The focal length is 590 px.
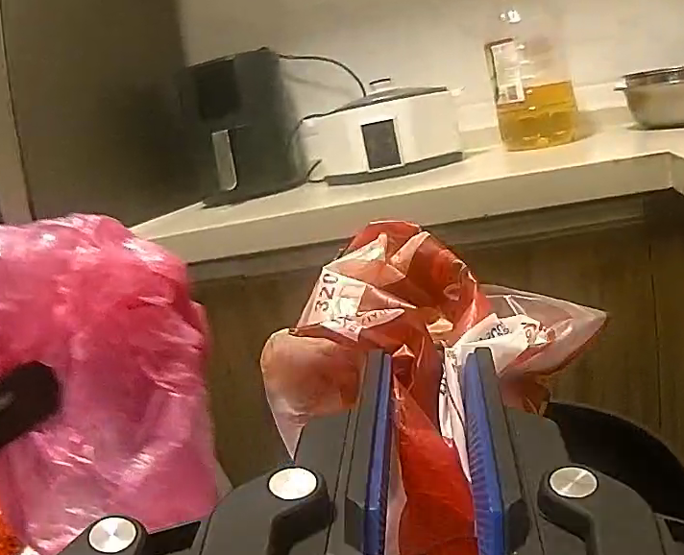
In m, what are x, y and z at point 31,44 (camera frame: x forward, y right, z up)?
(0.907, -0.576, 0.398)

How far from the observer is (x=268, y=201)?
1065mm

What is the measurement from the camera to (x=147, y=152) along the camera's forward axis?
1.248 metres

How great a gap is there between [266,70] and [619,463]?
3.642 ft

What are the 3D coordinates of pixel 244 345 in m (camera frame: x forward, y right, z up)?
(0.939, -0.157, -0.108)

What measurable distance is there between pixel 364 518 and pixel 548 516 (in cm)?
2.6

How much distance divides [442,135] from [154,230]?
54.3 centimetres

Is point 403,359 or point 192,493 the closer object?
point 403,359

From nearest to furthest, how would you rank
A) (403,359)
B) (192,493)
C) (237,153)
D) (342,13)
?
1. (403,359)
2. (192,493)
3. (237,153)
4. (342,13)

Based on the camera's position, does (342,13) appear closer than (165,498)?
No

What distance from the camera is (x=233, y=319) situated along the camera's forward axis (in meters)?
0.931

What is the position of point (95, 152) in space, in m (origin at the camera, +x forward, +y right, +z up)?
(1.083, -0.492, 0.234)

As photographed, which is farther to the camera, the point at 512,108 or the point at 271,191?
the point at 271,191

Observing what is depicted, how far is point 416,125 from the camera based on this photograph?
39.70 inches

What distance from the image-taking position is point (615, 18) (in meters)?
1.109

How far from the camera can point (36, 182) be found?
3.052ft

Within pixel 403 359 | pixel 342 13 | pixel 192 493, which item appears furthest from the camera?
pixel 342 13

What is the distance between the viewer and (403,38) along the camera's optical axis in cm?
125.3

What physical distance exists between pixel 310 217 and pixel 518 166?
1.006ft

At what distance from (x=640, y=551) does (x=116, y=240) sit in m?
0.171

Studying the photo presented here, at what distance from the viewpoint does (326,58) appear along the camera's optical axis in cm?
130.9

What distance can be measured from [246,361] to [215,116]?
0.526 metres

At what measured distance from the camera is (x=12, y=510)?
0.579 feet
